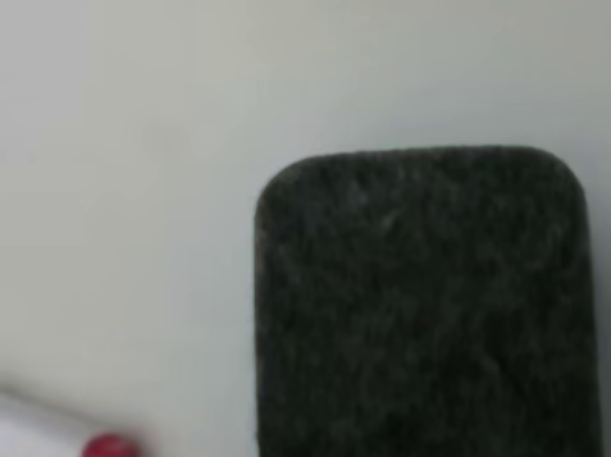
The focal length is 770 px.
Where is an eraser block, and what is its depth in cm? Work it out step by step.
Location: (423, 333)
Edges: (256, 387), (596, 378)
Size in pixels = √((596 - 256)² + (387 - 378)²) = 340 px
True size ≈ 4.9 cm
Distance from the camera = focal length × true size / size in pixels = 770 × 4.9 / 340 = 11.1 cm
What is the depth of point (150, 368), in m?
0.149
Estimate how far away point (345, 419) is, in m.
0.110
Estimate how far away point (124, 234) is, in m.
0.148
